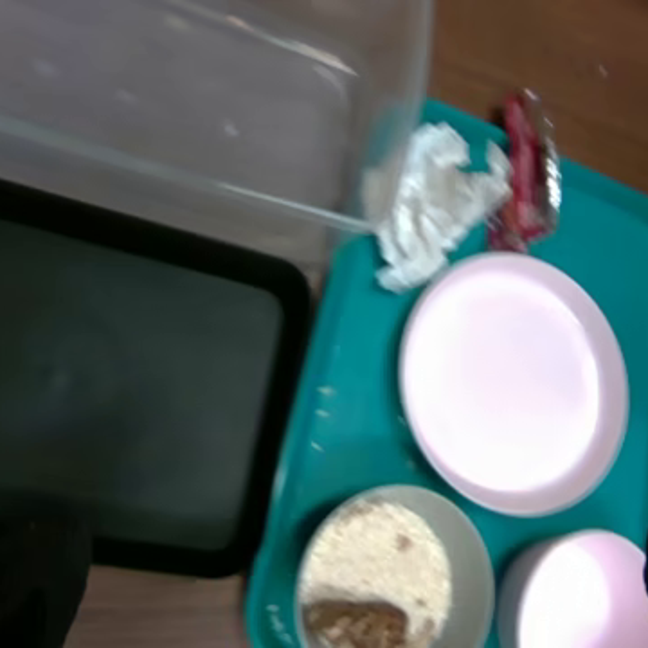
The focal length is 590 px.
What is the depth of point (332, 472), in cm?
37.9
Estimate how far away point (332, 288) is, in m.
0.394
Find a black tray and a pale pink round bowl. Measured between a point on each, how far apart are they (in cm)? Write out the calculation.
Black tray: pixel (47, 344), depth ≈ 33.7 cm
Pale pink round bowl: pixel (515, 386), depth ≈ 43.4 cm
Gap across the image ≈ 29.7 cm
Depth gap = 43.4 − 33.7 = 9.7 cm
Straight-line distance = √(gap across the image² + depth gap²) = √(29.7² + 9.7²) = 31.2 cm
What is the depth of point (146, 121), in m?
0.383
